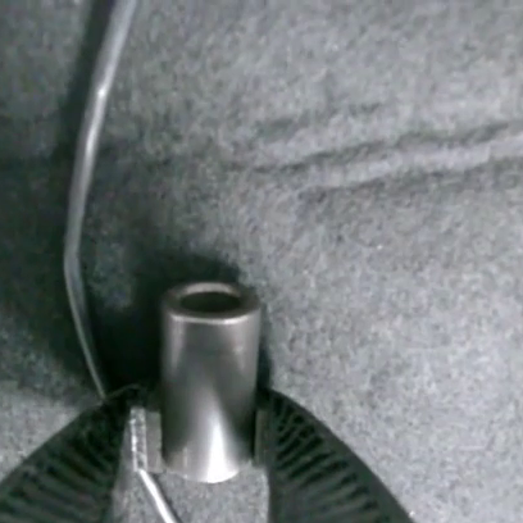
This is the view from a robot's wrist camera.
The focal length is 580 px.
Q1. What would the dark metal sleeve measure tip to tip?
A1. It measures roughly 4.4cm.

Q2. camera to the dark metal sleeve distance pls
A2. About 11.9cm.

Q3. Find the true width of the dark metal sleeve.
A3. It's about 2.1cm across.

